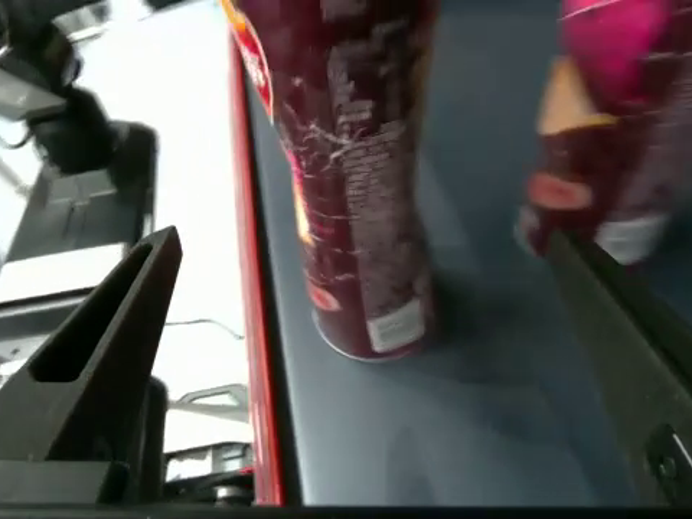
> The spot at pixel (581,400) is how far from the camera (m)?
0.212 meters, roughly.
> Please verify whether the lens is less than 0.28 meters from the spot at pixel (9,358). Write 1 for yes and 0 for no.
0
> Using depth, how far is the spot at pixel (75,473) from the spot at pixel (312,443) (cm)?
They're about 16.5 centimeters apart.
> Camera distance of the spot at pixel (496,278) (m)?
Its depth is about 0.254 meters.
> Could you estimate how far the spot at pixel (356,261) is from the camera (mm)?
Close to 179 millimeters.
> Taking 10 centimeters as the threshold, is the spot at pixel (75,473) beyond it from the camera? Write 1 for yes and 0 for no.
0
